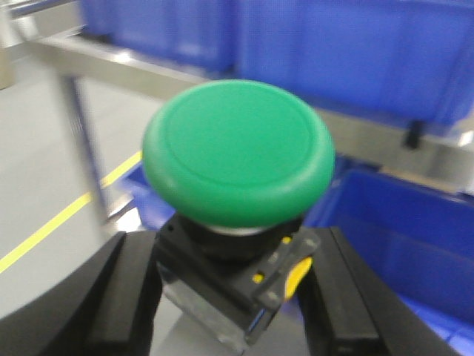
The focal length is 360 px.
Quick check: width of the green button in inches?
Approximately 1.9 inches.
How do the green button and the deep blue crate at x=397, y=57 compare, which is closer to the camera?
The green button, it seems.
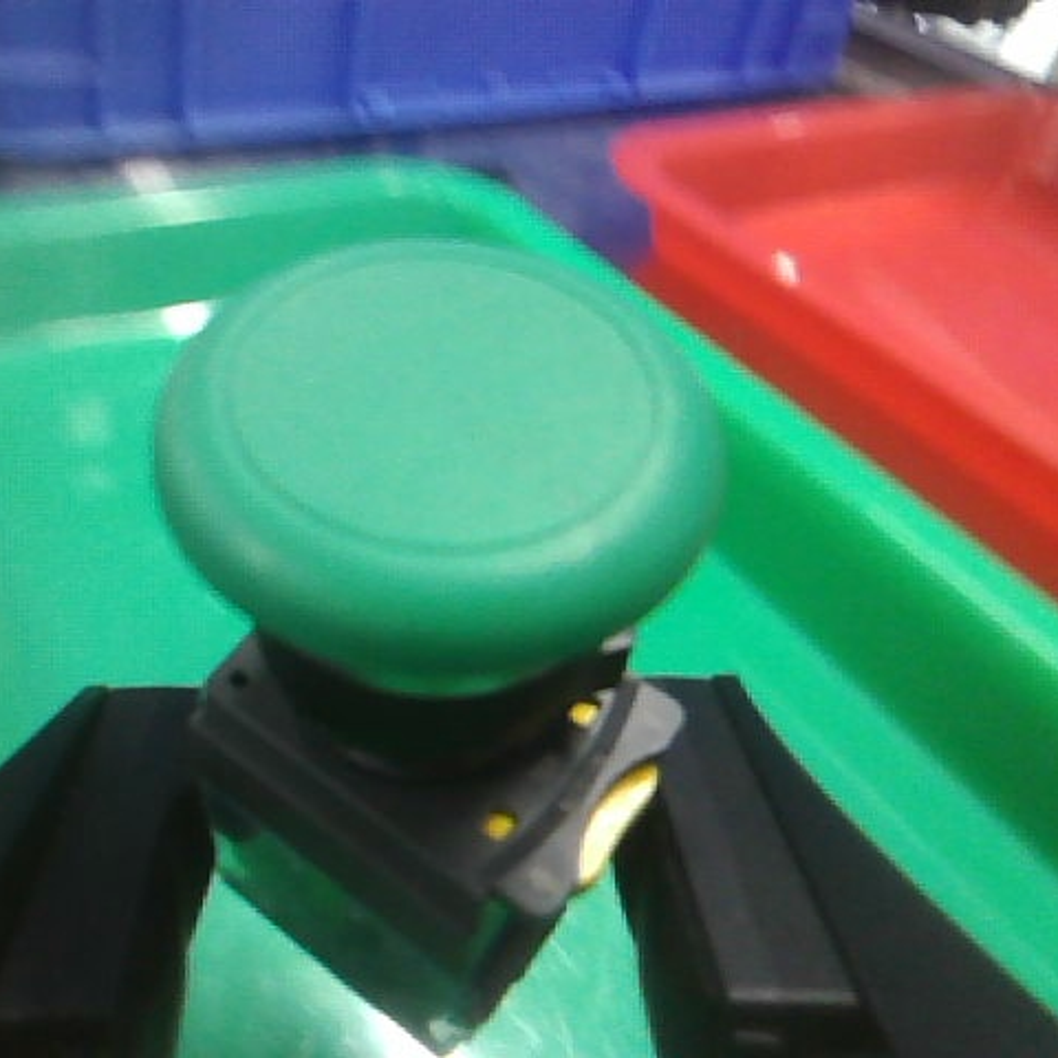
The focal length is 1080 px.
How do the green button and the deep blue crate at x=23, y=78 compare, which is closer to the camera?
The green button, it seems.
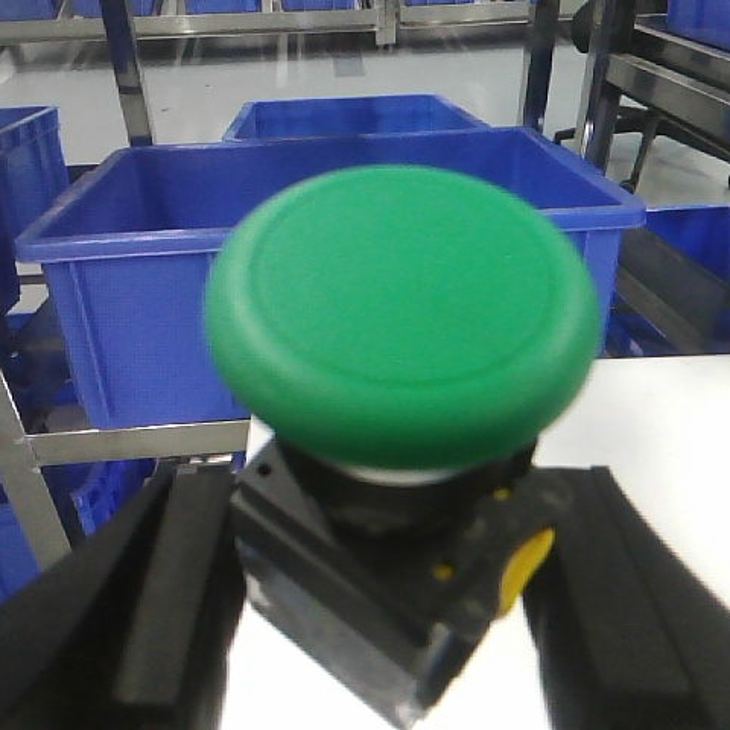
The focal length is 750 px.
How do the deep blue crate at x=411, y=113 and the green button compare, which is closer to the camera?
The green button, it seems.
